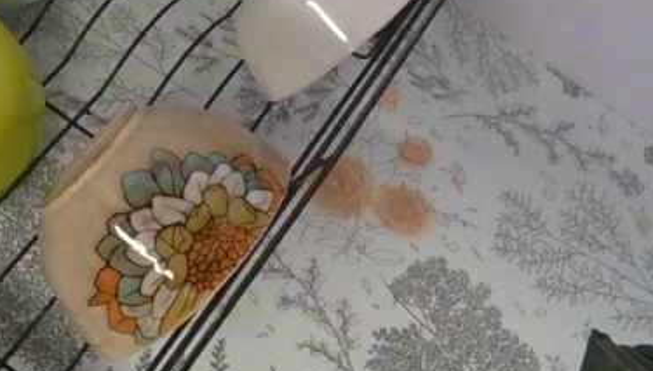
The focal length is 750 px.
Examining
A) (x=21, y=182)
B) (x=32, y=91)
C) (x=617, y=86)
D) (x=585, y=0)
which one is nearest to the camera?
(x=32, y=91)

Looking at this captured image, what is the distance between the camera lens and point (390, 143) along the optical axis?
451mm

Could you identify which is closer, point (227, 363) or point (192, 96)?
point (227, 363)

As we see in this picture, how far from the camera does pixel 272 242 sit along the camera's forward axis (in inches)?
10.70

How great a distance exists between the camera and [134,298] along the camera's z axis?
0.27m

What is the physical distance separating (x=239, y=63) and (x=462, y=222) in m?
0.16

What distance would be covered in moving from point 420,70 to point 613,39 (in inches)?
4.35

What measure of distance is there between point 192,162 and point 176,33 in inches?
7.29

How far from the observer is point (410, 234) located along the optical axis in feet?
1.42

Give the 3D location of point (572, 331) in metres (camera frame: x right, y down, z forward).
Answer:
(0.132, 0.080, 0.442)

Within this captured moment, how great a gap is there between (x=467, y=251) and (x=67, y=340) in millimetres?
225

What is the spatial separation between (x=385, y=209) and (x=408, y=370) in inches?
3.45

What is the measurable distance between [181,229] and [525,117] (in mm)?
284

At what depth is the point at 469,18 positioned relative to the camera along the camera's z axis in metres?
0.50

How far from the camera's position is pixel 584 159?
0.49m

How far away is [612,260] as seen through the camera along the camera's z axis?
0.47 meters

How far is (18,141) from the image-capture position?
34.1 cm

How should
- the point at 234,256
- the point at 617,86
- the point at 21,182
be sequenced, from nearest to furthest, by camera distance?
the point at 234,256, the point at 21,182, the point at 617,86

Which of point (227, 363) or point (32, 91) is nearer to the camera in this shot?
point (32, 91)

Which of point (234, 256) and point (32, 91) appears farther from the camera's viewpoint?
point (32, 91)

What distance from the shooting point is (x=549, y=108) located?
0.49 metres

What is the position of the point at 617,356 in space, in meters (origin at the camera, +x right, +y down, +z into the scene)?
(0.033, 0.020, 0.095)

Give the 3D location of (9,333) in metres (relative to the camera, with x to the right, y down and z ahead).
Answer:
(-0.155, 0.073, 0.350)
